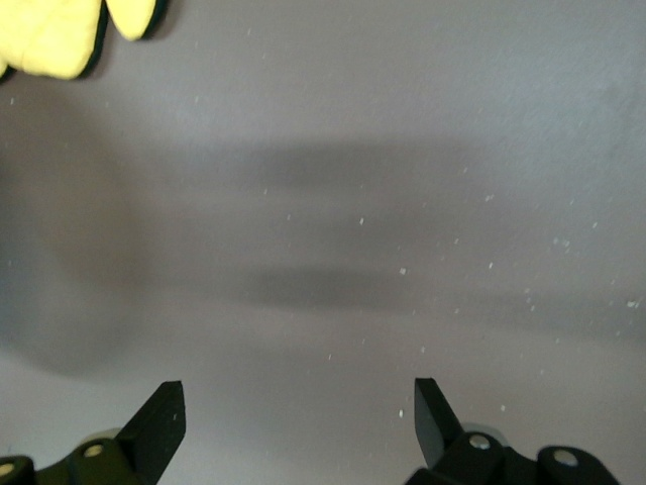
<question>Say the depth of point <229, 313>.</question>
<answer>Somewhere near 32.9 cm.</answer>
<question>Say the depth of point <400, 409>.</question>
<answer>Somewhere near 30.4 cm.</answer>
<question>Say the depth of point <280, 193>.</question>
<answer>Somewhere near 28.8 cm.</answer>
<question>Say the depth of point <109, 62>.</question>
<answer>Somewhere near 30.3 cm.</answer>
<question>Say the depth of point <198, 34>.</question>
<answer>Somewhere near 27.6 cm.</answer>
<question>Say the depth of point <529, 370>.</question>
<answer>Somewhere near 26.7 cm.</answer>
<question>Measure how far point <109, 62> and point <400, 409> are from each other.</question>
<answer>They're about 35.4 cm apart.</answer>
